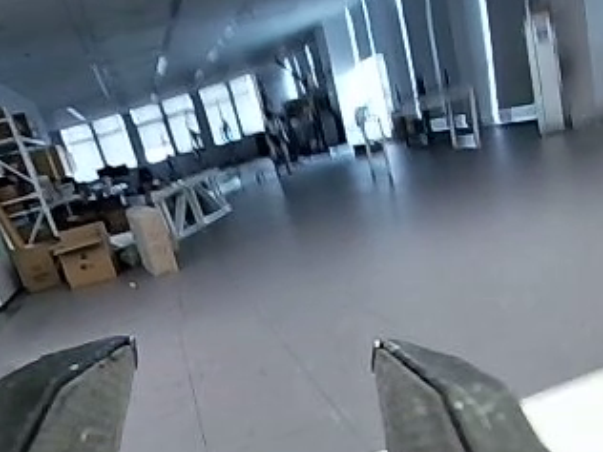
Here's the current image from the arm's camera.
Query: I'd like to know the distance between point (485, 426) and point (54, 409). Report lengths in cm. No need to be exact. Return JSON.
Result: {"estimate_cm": 5}
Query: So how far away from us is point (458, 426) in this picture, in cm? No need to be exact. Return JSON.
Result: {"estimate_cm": 6}
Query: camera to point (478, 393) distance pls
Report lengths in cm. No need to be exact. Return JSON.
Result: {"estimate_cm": 7}
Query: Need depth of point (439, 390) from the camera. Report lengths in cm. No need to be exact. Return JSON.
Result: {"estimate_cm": 7}
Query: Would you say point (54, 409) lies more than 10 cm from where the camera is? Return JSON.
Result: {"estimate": false}
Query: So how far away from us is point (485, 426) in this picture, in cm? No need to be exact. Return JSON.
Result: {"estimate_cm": 7}
